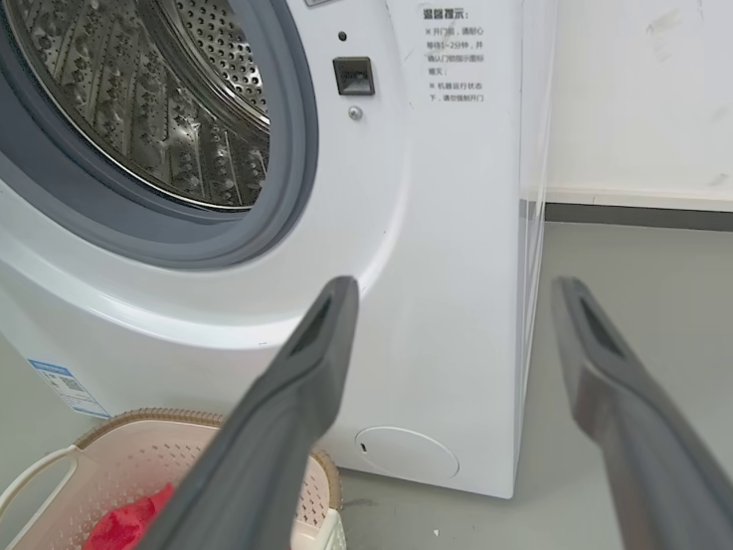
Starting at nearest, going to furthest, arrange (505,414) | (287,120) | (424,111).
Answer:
(424,111) → (287,120) → (505,414)

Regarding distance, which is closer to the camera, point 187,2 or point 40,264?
point 40,264

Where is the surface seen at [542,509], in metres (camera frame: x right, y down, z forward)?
(0.196, 0.265, 0.533)

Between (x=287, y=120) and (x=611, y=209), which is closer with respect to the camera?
(x=287, y=120)

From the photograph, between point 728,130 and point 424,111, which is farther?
point 728,130

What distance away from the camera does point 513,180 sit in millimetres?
274

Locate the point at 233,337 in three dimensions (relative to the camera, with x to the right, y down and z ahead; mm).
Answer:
(-125, 58, 489)

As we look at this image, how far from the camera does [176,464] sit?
0.598m

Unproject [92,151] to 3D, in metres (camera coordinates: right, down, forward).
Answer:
(-0.273, -0.125, 0.532)

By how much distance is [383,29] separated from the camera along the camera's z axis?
260mm

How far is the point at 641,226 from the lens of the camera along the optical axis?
0.873 meters

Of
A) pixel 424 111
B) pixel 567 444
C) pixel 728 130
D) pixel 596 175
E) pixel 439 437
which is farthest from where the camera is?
pixel 596 175

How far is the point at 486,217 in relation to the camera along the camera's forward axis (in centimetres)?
29.4

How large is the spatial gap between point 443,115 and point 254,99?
619 mm

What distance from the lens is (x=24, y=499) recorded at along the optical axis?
68.5cm

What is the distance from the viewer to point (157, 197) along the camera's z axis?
0.531 m

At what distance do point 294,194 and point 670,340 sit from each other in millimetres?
602

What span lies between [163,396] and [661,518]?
2.035 feet

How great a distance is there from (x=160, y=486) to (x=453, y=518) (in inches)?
13.42

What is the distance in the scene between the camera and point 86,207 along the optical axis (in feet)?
1.561

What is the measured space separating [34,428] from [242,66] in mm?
615

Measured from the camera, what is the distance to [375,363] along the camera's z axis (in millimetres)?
431

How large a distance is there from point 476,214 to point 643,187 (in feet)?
2.286
